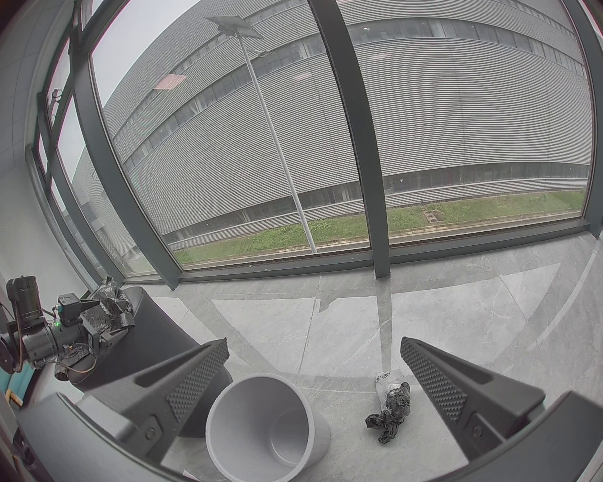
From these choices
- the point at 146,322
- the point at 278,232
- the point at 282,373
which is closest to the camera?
the point at 146,322

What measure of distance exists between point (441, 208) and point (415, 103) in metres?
0.440

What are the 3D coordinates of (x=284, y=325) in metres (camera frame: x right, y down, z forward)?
(-0.072, 0.343, 0.712)

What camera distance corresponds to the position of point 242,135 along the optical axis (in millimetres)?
702

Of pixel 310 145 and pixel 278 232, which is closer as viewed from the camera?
pixel 310 145

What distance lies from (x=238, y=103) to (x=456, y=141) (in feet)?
2.827

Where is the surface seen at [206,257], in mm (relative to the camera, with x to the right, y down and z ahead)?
(-649, 108, 1189)

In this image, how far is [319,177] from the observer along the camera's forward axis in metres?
0.738

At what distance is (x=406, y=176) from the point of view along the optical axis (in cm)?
64.7

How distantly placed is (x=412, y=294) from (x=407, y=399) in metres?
0.398

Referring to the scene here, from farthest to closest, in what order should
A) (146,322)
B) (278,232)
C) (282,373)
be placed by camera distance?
(278,232), (282,373), (146,322)

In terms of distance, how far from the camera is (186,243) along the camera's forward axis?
1.164 m

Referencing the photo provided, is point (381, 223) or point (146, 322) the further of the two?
point (381, 223)

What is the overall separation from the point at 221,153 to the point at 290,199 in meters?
0.380

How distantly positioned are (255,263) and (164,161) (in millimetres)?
789

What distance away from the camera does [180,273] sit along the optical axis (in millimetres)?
1346

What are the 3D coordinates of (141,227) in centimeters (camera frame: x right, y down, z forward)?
(-112.2, -10.3, 106.1)

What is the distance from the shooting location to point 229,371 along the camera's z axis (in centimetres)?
59.1

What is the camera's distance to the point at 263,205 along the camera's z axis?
871 mm

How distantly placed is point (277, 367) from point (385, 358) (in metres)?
0.361

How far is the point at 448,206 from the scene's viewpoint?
0.656 metres

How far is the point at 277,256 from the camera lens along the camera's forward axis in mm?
1023

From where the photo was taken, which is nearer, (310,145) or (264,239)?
(310,145)
